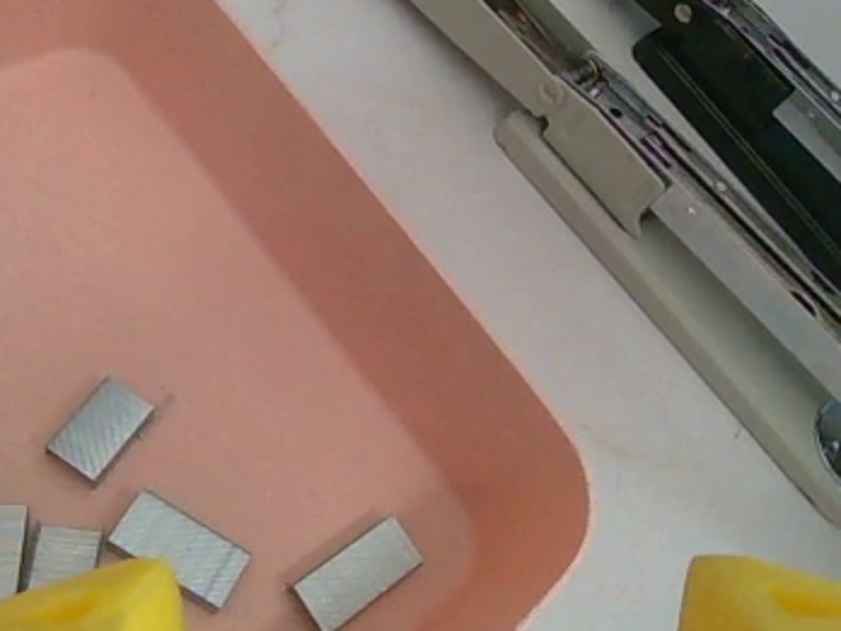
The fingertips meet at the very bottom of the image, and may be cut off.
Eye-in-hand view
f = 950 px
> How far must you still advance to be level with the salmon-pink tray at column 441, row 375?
105 millimeters.
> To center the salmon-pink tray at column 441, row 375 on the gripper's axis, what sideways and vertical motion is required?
Right 3 millimeters; down 41 millimeters.
